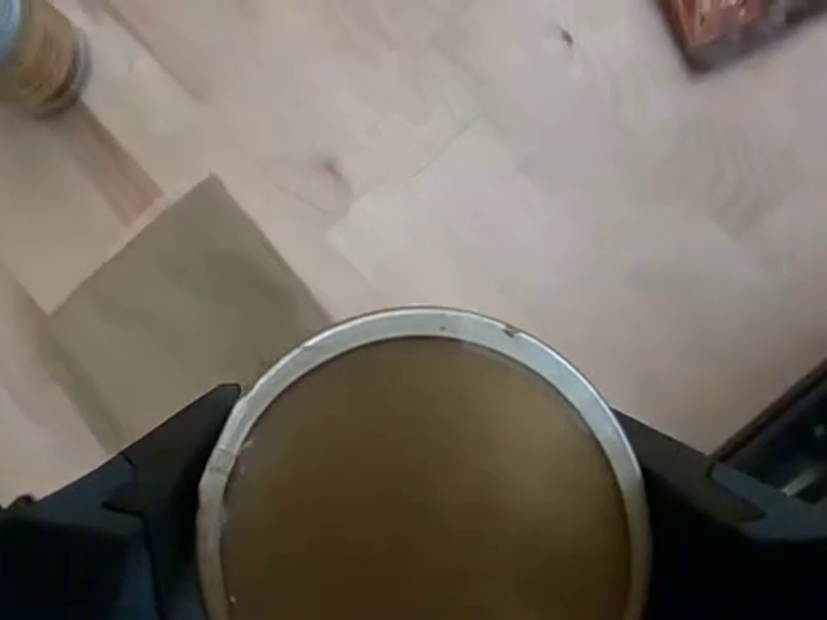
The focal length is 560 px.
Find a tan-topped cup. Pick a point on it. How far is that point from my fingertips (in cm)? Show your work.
Where the fingertips would meet: pixel (402, 409), depth ≈ 10.9 cm
Tan-topped cup: pixel (424, 465), depth ≈ 7.0 cm
Forward = object depth - fingertip depth = 7.0 - 10.9 = -3.9 cm
Right of the fingertips ≈ -0.1 cm
Down from the fingertips ≈ 0.1 cm
Distance = √(forward² + right² + down²) = √((-3.9)² + (-0.1)² + 0.1²) = 3.9 cm
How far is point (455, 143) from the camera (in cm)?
27.8
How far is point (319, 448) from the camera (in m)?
0.07
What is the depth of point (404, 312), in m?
0.07
